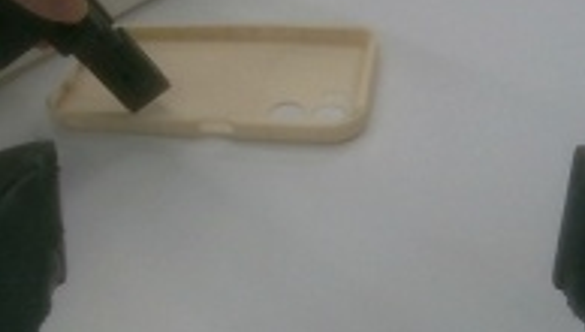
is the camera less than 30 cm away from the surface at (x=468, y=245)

yes

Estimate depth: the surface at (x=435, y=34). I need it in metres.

Looks like 0.358 m.

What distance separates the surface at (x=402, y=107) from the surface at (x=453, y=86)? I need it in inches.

Around 1.1 in, point to point.

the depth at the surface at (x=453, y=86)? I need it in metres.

Depth: 0.327 m.

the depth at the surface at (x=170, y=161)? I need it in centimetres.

The surface at (x=170, y=161) sits about 31.0 cm away.

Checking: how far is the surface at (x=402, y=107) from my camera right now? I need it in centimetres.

32.1 cm.

